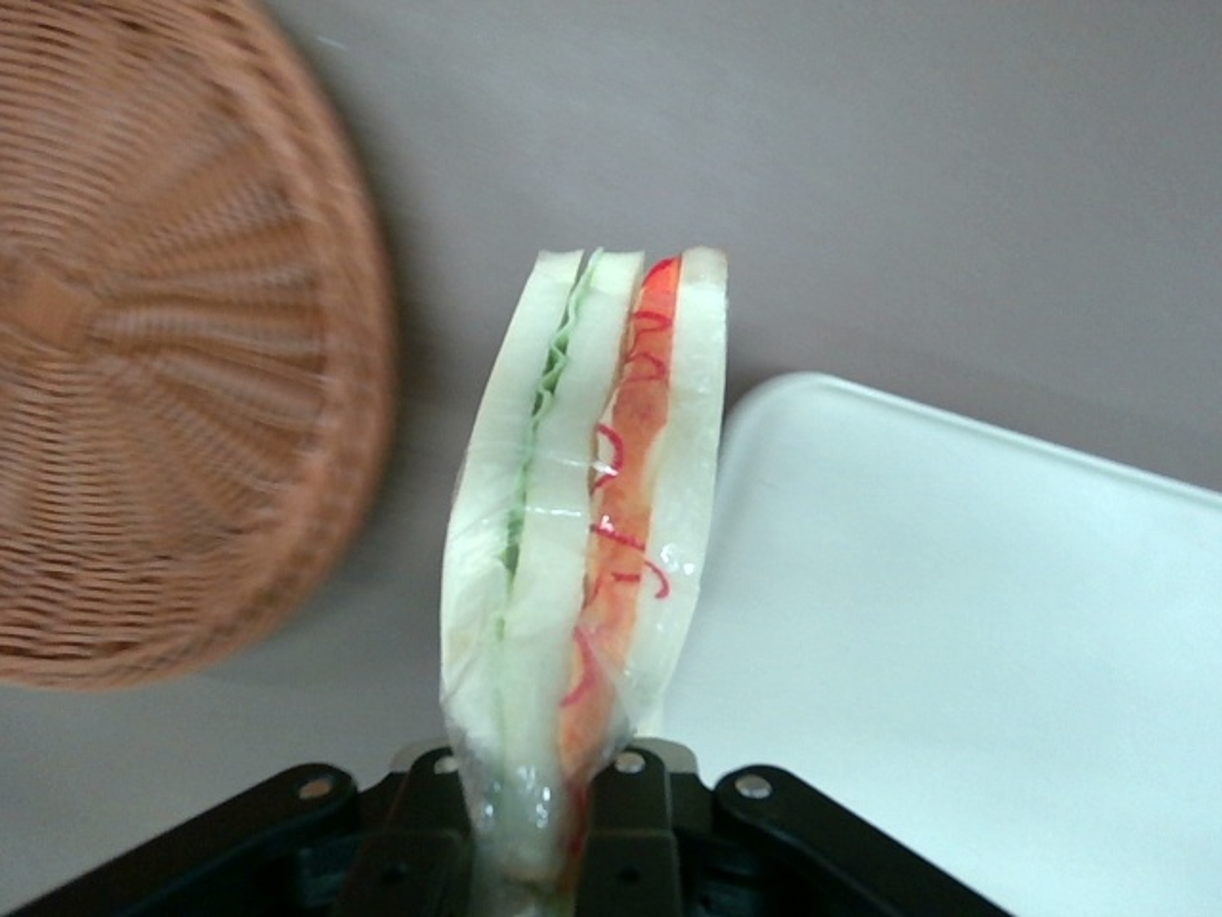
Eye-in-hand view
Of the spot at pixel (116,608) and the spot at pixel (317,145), the spot at pixel (116,608) is lower.
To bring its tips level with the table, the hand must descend 15.9 cm.
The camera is 30.1 cm above the table.
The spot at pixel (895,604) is 0.0 cm above the table.
